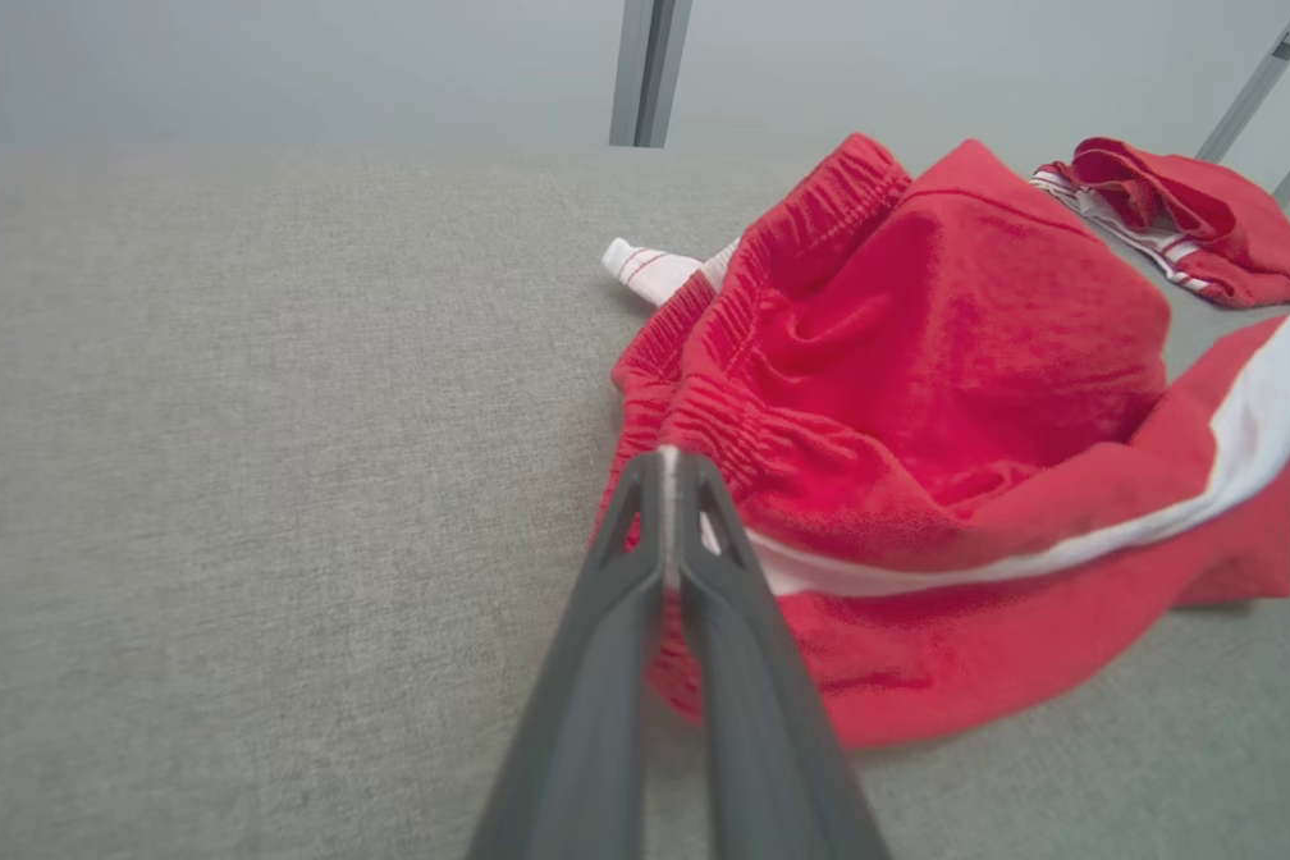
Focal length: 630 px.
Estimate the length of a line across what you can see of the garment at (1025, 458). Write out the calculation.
Physical size ≈ 14.1 cm
Edge pixels: (782, 202), (1167, 608)
Apparent size = √((1167 − 782)² + (608 − 202)²) = 560 px
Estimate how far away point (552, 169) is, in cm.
33.7
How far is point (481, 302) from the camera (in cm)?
22.6
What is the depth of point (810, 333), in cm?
16.7
